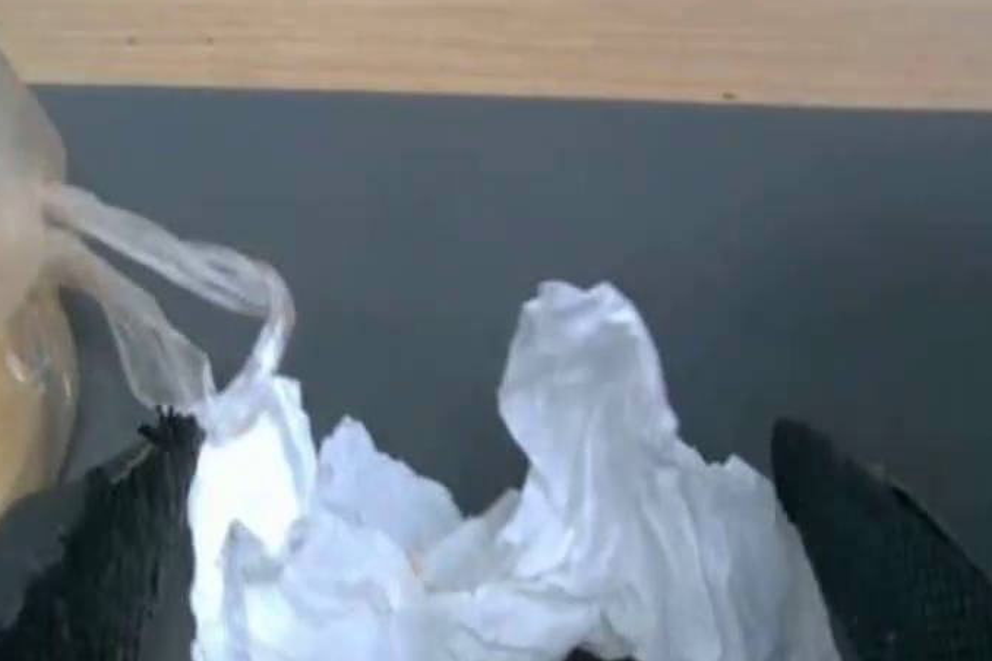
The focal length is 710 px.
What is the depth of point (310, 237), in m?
0.212
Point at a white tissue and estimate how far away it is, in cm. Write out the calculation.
Position in the image: (370, 620)
Edges: (192, 531), (785, 518)
Size in pixels = sqrt((785 - 192)^2 + (531 - 518)^2) = 593 px
True size: about 10.4 cm
Depth = focal length * true size / size in pixels = 710 * 10.4 / 593 = 12.5 cm
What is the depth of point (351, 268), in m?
0.204
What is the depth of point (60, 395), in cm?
16.4
